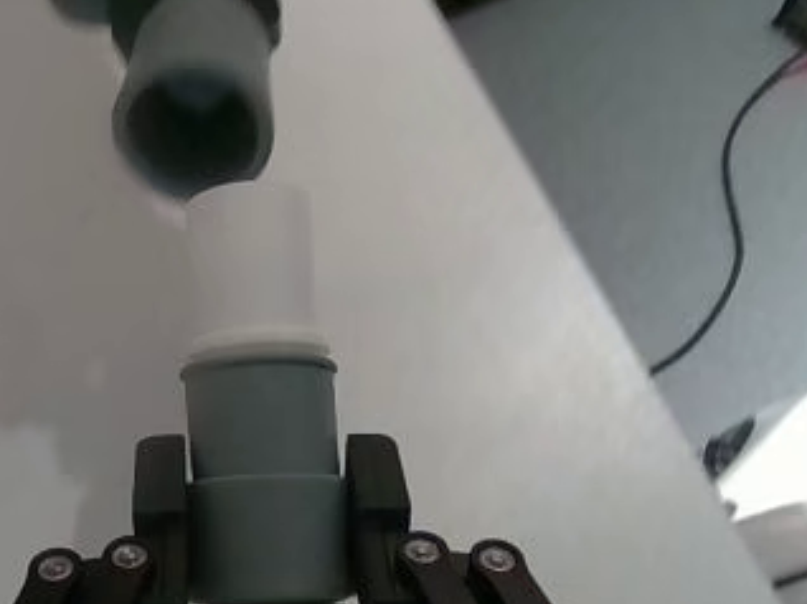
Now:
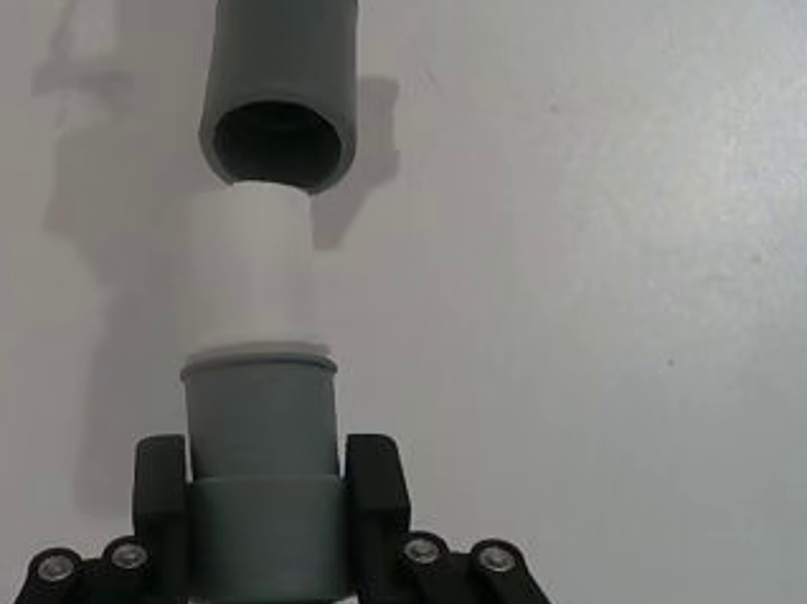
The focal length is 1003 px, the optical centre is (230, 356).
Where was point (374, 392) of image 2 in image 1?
hidden
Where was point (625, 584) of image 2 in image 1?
out of view
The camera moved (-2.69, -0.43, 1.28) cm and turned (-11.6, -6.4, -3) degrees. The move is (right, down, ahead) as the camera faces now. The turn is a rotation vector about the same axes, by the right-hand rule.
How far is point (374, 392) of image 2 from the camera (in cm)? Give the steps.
In image 1: hidden, so can't triangulate
Estimated depth ~ 22.7 cm
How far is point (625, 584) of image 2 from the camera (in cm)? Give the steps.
In image 1: out of view, so can't triangulate
Estimated depth ~ 20.4 cm
